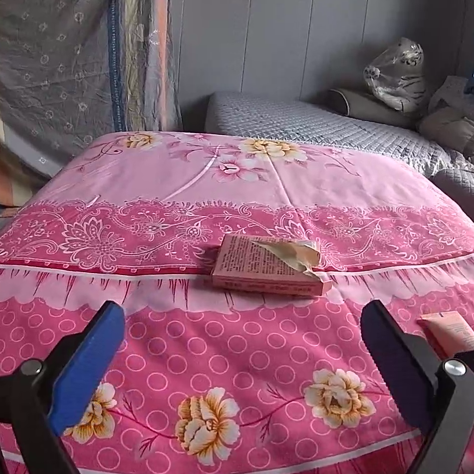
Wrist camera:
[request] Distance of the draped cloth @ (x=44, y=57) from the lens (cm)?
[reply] The distance between the lens and the draped cloth @ (x=44, y=57) is 106.1 cm.
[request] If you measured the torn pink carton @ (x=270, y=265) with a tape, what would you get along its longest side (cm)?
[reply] The maximum extent of the torn pink carton @ (x=270, y=265) is roughly 8.8 cm.
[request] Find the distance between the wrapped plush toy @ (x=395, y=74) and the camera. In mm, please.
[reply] Relative to the camera, the wrapped plush toy @ (x=395, y=74) sits at a depth of 1654 mm.
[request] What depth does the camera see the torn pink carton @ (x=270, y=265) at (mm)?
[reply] From the lens, the torn pink carton @ (x=270, y=265) is about 271 mm away.
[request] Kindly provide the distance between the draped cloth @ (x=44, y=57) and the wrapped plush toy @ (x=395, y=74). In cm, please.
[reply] The estimated distance from the wrapped plush toy @ (x=395, y=74) to the draped cloth @ (x=44, y=57) is 198.9 cm.
